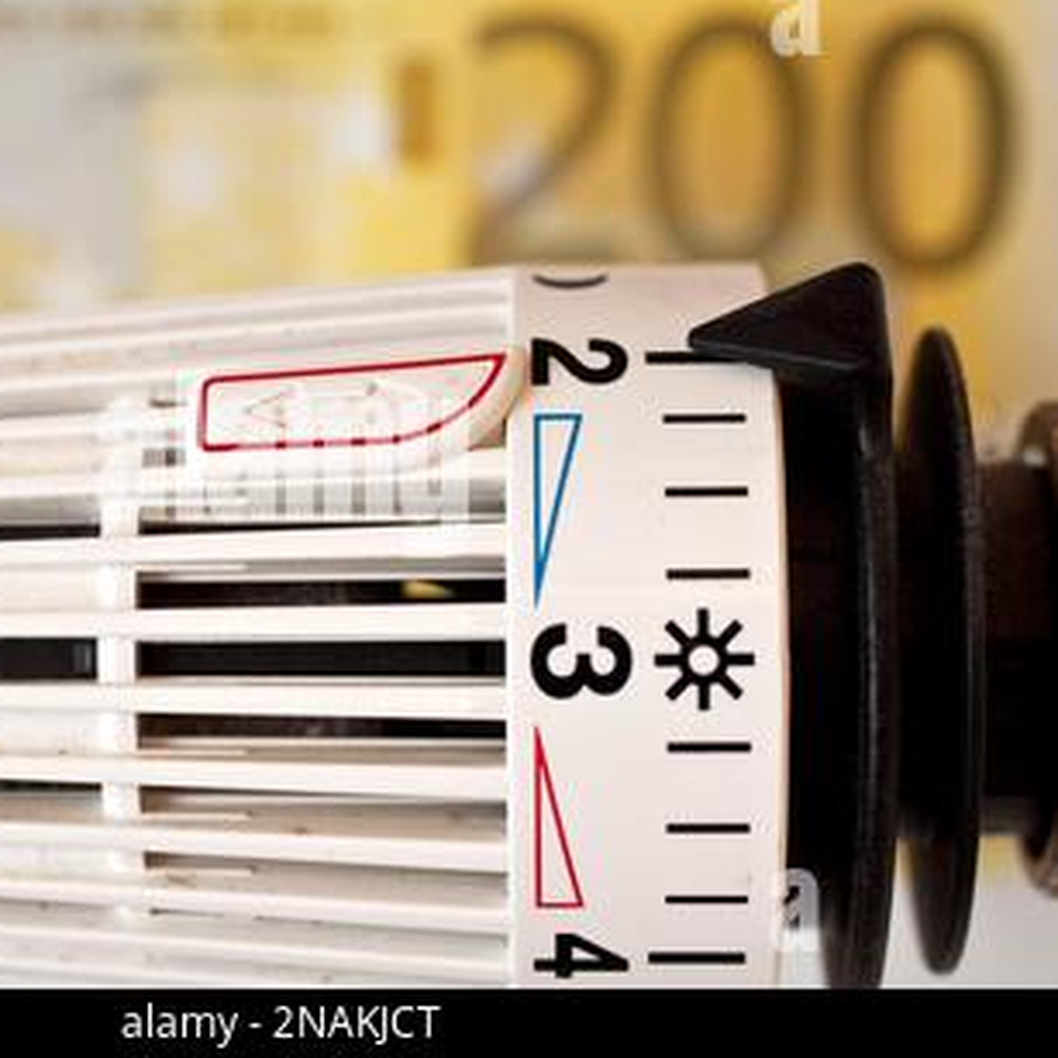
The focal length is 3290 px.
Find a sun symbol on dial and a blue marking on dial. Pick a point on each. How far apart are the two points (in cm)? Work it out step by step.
Sun symbol on dial: at (704, 659), depth ≈ 20.1 cm
Blue marking on dial: at (556, 494), depth ≈ 20.3 cm
Gap in the image plane ≈ 1.3 cm
Depth gap = 20.3 − 20.1 = 0.2 cm
Straight-line distance = √(gap in the image plane² + depth gap²) = √(1.3² + 0.2²) = 1.3 cm
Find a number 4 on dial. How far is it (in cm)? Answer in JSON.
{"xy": [577, 959], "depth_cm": 20.8}
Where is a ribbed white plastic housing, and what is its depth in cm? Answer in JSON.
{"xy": [170, 659], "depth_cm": 21.3}
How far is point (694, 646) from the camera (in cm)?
20.1
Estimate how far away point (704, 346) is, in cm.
20.7
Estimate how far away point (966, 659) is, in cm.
20.4
